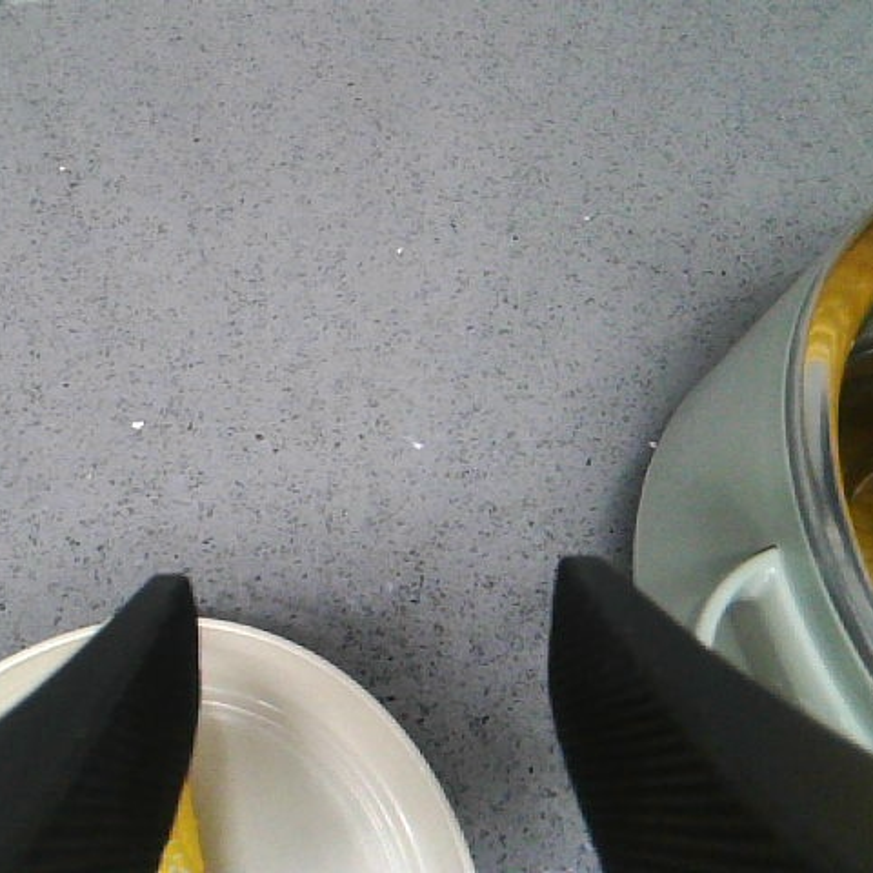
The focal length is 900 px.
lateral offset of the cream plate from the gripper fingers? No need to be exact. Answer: 17 millimetres to the left
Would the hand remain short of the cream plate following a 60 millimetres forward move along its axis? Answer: yes
